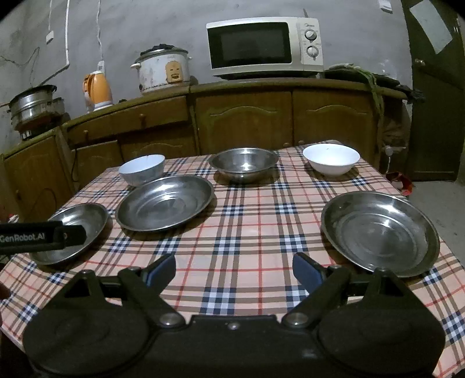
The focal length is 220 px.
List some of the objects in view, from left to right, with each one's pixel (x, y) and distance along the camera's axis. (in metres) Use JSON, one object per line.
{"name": "wooden cabinet", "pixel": [90, 161], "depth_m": 0.928}
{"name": "round metal plate", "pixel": [94, 217], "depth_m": 0.413}
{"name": "orange electric kettle", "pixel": [96, 90], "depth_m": 0.848}
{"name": "white bowl", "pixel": [138, 171], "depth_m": 0.469}
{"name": "wooden cabinet", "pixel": [143, 117], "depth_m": 0.776}
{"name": "white rice cooker", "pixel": [162, 65], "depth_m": 0.813}
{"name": "round metal plate", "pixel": [165, 203], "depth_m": 0.461}
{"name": "wooden cabinet", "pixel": [177, 141], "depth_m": 0.848}
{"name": "stainless steel bowl", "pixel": [245, 165], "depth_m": 0.567}
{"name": "wooden cabinet", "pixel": [262, 119], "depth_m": 0.765}
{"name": "white microwave oven", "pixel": [275, 46], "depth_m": 0.672}
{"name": "white bowl", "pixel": [330, 159], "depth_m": 0.543}
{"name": "wooden cabinet", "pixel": [346, 117], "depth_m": 0.707}
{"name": "stainless steel bowl", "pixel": [373, 230], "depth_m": 0.305}

